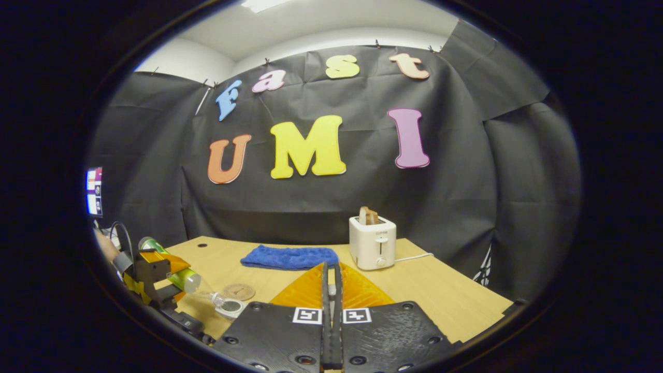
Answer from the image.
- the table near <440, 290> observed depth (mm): 262
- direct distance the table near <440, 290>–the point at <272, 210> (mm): 712
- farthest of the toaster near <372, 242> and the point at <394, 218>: point at <394, 218>
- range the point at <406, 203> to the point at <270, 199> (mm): 590
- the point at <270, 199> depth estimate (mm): 723
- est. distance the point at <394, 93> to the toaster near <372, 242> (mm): 741
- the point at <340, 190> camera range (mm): 687
